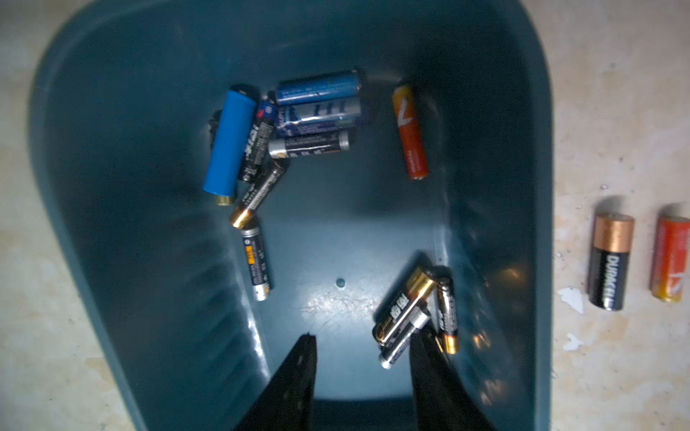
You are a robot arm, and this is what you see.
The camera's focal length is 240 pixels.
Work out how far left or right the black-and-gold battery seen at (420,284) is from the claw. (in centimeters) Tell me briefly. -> Something like 3.6 centimeters to the right.
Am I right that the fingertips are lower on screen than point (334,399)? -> No.
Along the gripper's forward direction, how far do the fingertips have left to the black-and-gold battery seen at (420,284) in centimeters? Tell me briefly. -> 4.7 centimeters ahead.
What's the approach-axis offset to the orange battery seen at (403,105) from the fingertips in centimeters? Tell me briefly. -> Estimated 7.0 centimeters.
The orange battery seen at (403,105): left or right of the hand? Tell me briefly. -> Going by the photo, right.
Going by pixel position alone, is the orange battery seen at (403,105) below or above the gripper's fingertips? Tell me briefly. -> In the 2D image, the orange battery seen at (403,105) is above the gripper's fingertips.
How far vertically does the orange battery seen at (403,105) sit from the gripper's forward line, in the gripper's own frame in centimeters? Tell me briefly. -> Just 7.8 centimeters up.
